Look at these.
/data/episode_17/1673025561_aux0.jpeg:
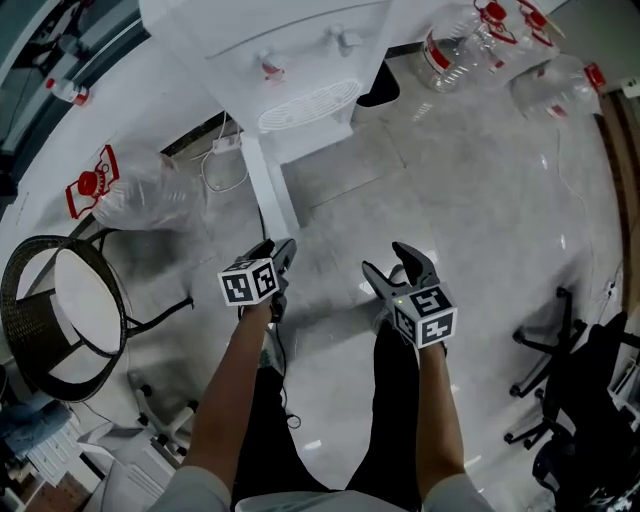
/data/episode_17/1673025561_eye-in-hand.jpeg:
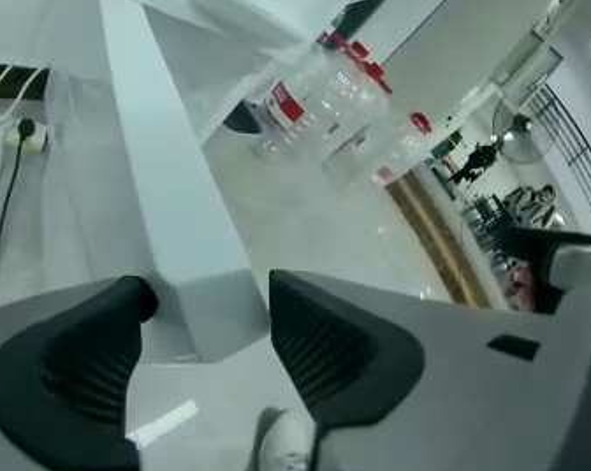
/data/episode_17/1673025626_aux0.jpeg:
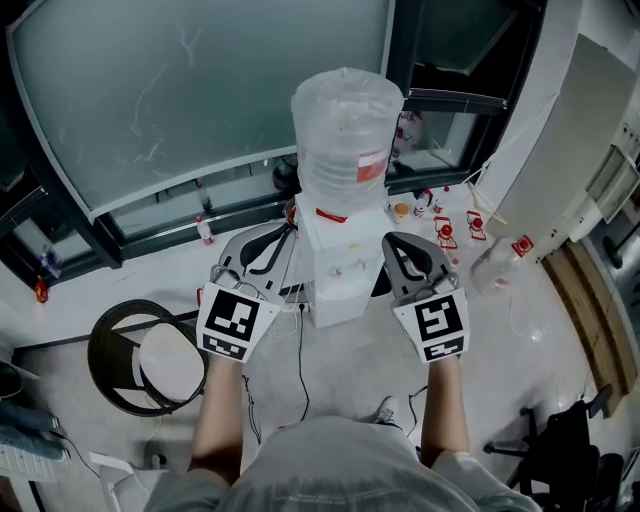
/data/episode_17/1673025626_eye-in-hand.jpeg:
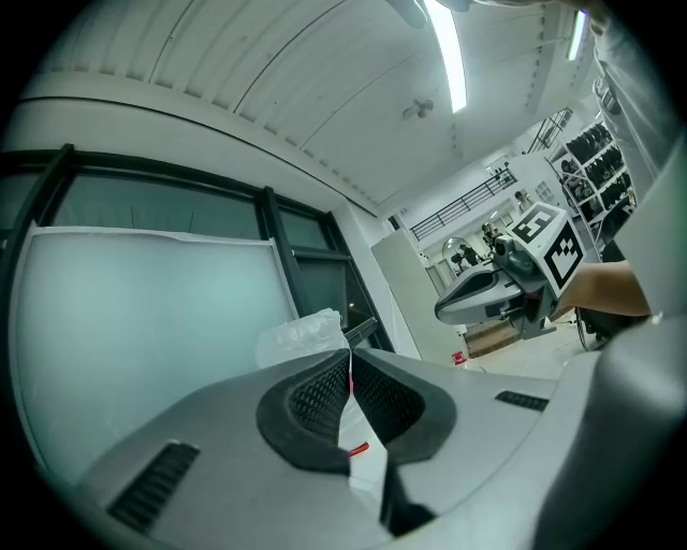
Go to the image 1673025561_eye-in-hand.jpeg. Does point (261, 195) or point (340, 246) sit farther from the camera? point (340, 246)
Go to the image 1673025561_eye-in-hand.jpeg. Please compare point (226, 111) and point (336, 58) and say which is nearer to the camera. point (226, 111)
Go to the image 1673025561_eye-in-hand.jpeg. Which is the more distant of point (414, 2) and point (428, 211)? point (428, 211)
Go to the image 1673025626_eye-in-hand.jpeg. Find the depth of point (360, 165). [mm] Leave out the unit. 1843
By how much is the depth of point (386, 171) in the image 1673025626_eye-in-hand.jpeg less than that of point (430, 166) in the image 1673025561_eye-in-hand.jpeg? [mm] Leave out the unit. 661
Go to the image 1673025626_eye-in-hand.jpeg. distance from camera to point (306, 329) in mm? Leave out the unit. 414
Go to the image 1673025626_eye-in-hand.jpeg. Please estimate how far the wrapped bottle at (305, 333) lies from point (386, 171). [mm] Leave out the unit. 2452
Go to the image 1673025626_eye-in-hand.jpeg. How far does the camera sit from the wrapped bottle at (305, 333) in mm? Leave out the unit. 407
